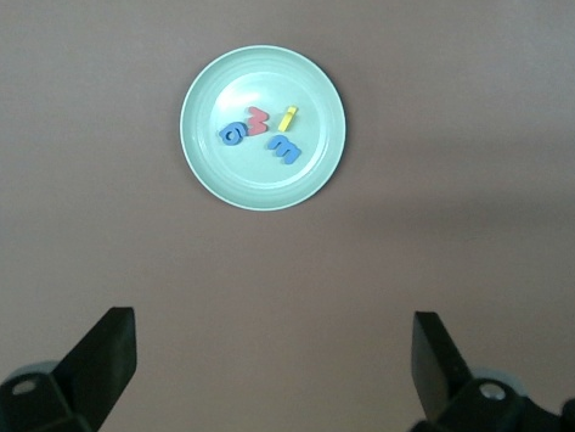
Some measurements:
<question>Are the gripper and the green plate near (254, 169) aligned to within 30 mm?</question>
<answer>no</answer>
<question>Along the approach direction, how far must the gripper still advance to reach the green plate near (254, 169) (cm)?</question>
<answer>~43.1 cm</answer>
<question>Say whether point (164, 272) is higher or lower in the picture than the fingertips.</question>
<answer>higher</answer>
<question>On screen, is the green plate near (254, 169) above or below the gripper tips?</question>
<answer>above</answer>
